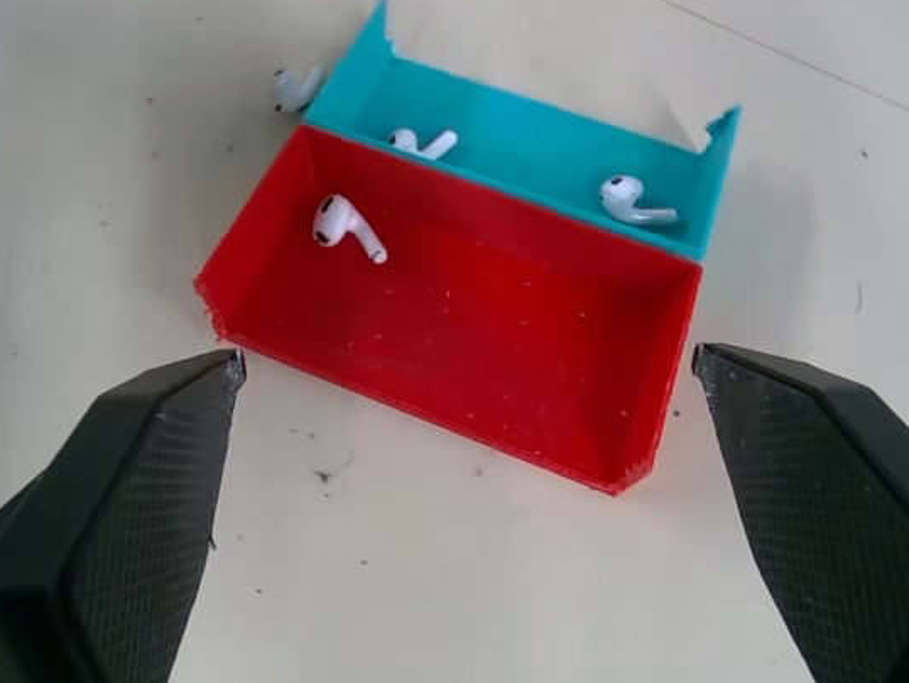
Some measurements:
### Relative to the red tray at column 467, row 316, how far left/right, up/down and forward/back is the blue tray at column 543, row 137, using the camera's directions? Measure in mm. A rough figure will do.
right by 36, up by 80 and forward by 41

### Would you say the red tray at column 467, row 316 is wider than 40 millimetres?
yes

